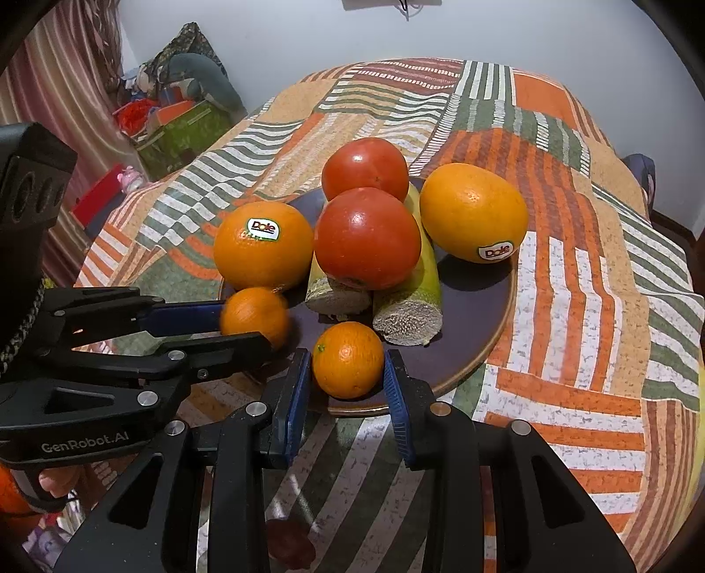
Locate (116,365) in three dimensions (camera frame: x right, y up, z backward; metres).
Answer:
(-0.078, -0.025, -0.066)

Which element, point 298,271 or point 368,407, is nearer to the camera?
point 368,407

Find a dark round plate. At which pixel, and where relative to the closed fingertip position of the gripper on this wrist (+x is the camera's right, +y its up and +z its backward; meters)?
[494, 326], offset (0.072, 0.020, 0.010)

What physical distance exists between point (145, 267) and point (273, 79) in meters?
1.40

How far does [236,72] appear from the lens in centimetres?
105.1

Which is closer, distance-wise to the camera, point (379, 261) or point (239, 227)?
point (379, 261)

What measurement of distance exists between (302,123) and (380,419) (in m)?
0.40

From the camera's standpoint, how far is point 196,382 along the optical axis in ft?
0.30

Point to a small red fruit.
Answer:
(291, 545)

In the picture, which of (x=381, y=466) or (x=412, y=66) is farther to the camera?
(x=412, y=66)

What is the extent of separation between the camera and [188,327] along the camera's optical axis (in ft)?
0.44

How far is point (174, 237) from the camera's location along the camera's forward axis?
0.800ft

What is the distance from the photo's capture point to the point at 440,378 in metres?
0.11

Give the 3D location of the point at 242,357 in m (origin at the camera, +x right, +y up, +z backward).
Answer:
(-0.046, -0.030, -0.115)

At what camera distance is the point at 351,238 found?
103mm

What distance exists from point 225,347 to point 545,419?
156 millimetres

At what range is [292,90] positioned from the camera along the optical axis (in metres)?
0.41

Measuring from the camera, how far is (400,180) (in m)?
0.13

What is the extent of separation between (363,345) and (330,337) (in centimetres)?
1.5
